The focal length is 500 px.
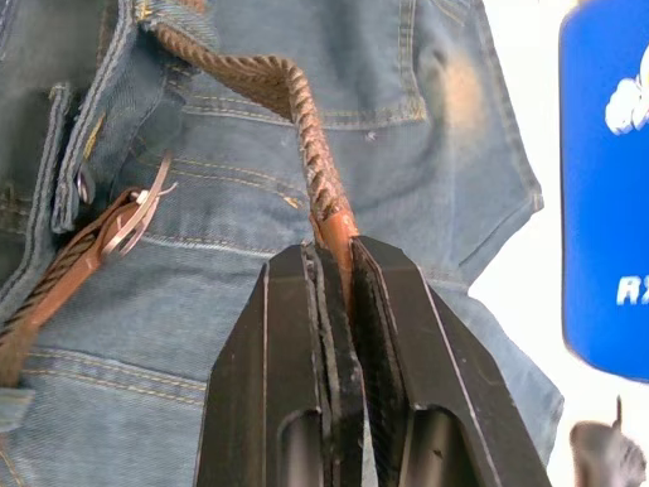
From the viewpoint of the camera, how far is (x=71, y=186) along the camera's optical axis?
0.162 m

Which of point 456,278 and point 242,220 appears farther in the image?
point 456,278

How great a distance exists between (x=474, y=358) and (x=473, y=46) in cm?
39.4

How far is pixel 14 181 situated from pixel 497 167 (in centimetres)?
35.5

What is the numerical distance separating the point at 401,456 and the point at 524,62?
49.7 cm

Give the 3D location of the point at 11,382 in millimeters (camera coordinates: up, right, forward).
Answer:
(-49, -109, 168)

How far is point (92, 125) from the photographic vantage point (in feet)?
0.514

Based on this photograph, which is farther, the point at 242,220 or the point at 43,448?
the point at 242,220

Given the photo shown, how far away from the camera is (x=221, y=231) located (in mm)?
233

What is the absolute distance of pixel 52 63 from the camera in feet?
0.624

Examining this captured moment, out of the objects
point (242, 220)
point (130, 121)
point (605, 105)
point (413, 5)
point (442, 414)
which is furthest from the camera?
point (605, 105)

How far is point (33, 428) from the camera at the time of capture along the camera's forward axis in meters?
0.176

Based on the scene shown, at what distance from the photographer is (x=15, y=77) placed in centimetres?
18.2

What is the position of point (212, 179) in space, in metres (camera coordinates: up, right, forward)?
(0.031, -0.054, 0.233)

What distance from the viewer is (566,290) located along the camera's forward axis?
46.6 centimetres

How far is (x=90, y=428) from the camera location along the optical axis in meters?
0.191

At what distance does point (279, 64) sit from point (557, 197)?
1.421ft

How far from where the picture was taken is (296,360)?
2.48 inches

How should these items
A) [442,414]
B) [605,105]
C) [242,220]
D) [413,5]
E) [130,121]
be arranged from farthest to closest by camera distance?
[605,105] > [413,5] > [242,220] > [130,121] > [442,414]

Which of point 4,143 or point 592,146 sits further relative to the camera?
point 592,146

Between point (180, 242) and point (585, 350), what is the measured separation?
0.381 m

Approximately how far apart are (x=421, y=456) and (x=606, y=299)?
44.1 cm

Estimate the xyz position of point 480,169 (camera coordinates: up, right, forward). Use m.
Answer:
(0.059, 0.124, 0.397)
